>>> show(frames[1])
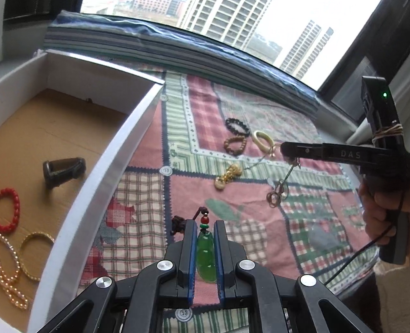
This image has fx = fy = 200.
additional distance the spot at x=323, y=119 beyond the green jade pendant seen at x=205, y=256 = 82.3cm.
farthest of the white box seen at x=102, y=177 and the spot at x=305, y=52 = The spot at x=305, y=52.
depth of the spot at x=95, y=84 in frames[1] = 35.0cm.
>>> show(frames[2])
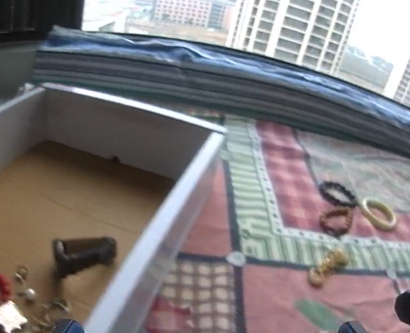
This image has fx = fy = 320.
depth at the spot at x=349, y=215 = 48.4cm.
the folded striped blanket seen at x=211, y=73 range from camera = 69.7cm.
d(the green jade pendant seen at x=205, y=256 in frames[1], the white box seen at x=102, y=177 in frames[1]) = 13.6cm.
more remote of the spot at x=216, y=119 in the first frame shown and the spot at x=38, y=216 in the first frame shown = The spot at x=216, y=119 in the first frame shown.
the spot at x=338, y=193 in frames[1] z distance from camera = 57.3cm.
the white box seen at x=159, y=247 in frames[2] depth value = 24.5cm.
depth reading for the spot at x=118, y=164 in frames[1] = 24.9cm.
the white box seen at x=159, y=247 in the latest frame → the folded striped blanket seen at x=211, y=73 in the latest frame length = 53.1cm.
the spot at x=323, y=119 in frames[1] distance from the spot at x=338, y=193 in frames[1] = 53.9cm.
